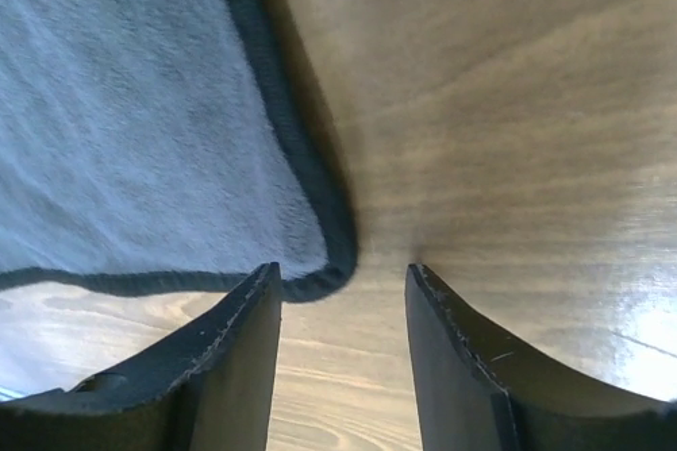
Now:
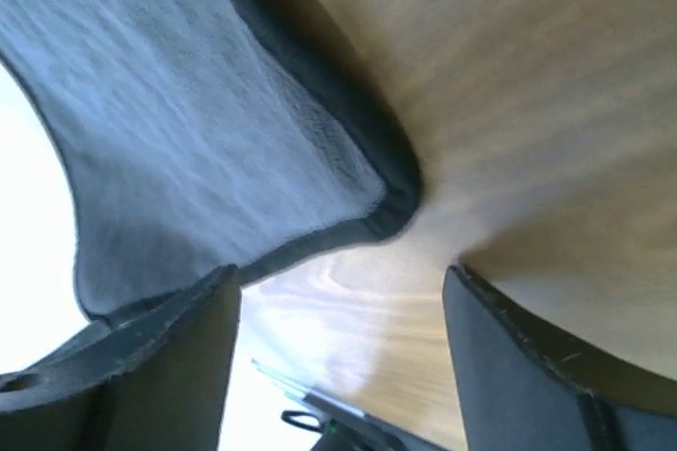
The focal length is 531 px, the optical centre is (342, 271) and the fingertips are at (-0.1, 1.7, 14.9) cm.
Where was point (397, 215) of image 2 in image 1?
[324, 286]
